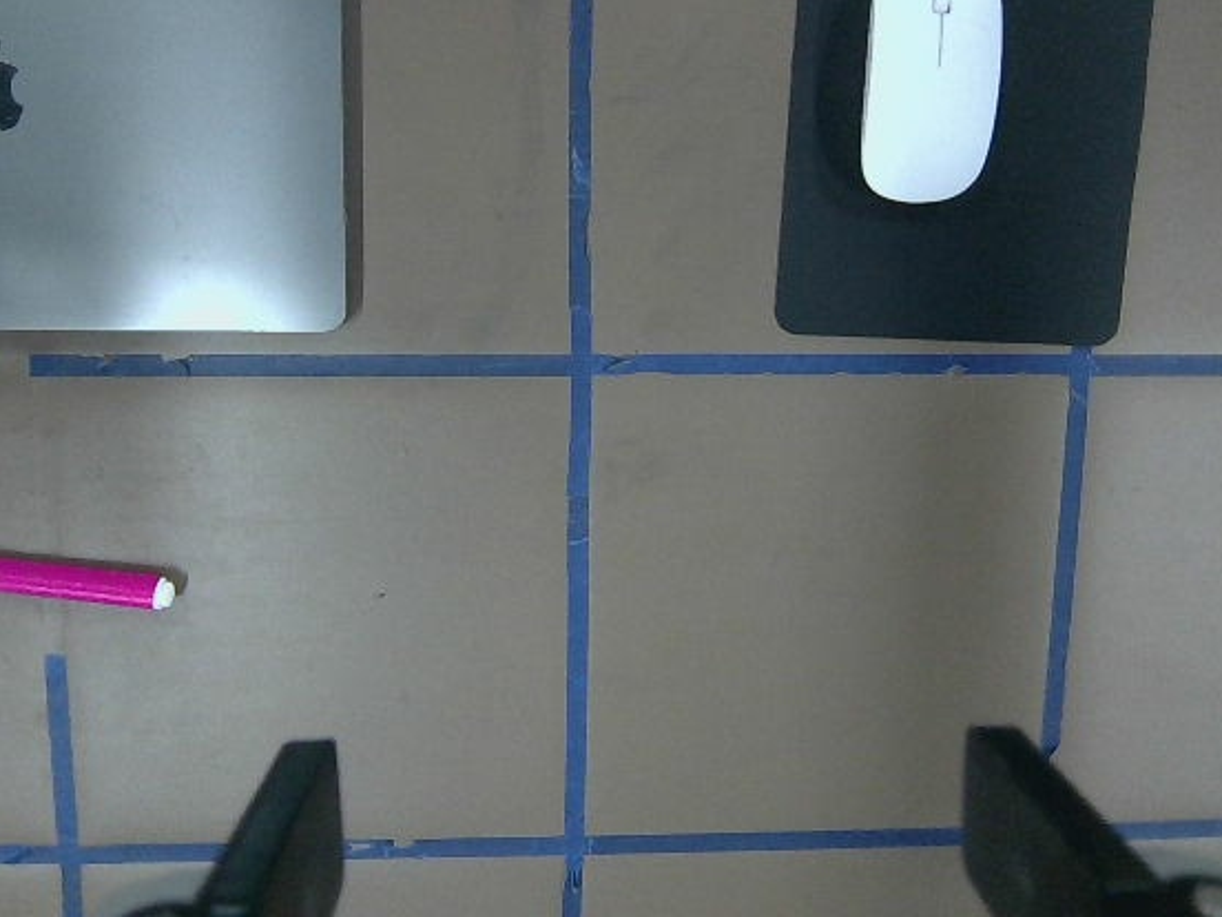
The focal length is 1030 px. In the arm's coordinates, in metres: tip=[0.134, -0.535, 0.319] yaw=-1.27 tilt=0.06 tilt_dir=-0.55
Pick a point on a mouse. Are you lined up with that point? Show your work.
Mouse: pixel (935, 7)
Spot straight below the gripper: (565, 459)
Gap right in the image ≈ 0.162 m
Gap up in the image ≈ 0.197 m
Image right, in the arm's axes = (cos(yaw), sin(yaw)) = (cos(-1.27), sin(-1.27)) = (0.296, -0.955)
Image up, in the arm's axes = (-sin(yaw), cos(yaw)) = (0.955, 0.296)
Move = gap right × image right + gap up × image up = 0.162 × (0.296, -0.955) + 0.197 × (0.955, 0.296) = (0.236, -0.096) m
Target = tip + move = (0.134, -0.535) + (0.236, -0.096) = (0.370, -0.631) m
Distance to move = √(0.236² + (-0.096)²) = 0.255 m
Lined up (within 0.02 m)? 0.255 ≥ 0.02, so no
